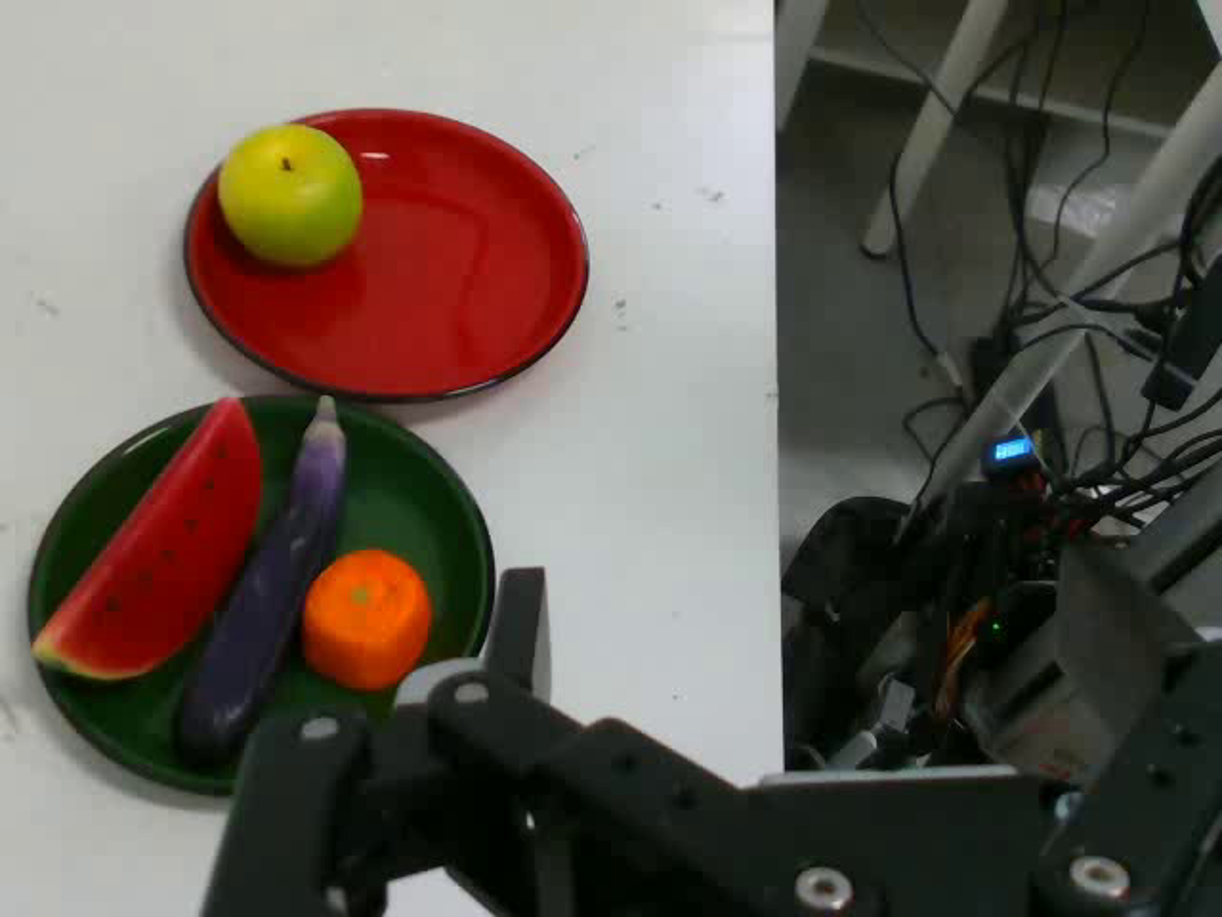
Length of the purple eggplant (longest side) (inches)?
7.2

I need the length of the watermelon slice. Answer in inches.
5.5

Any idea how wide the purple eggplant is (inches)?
1.3

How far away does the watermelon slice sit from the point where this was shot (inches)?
21.7

